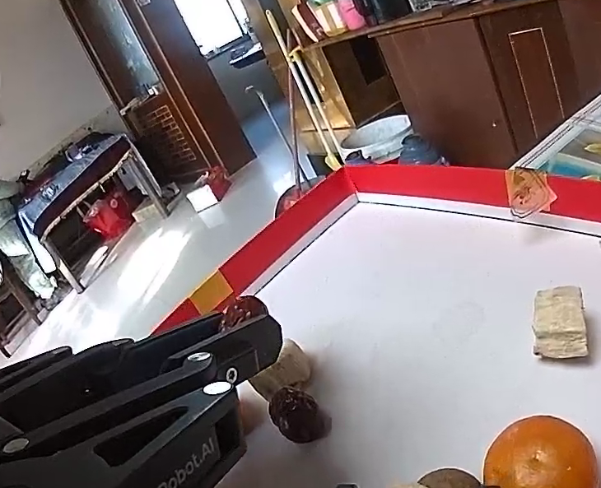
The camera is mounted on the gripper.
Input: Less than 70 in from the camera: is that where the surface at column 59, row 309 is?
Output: No.
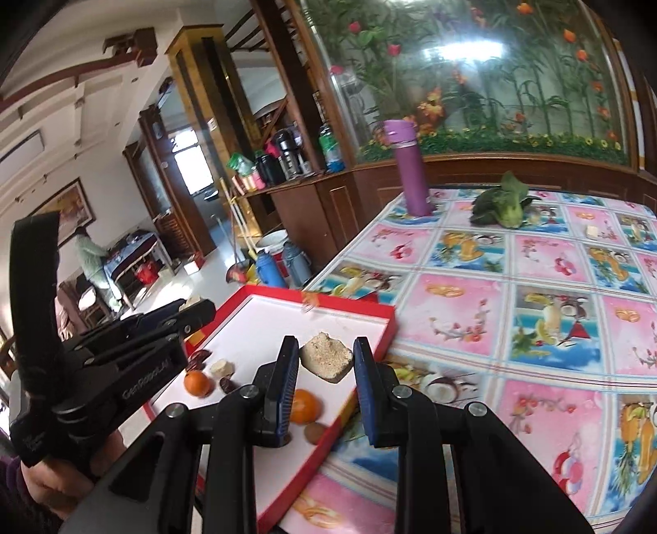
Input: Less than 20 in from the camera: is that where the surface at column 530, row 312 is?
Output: Yes.
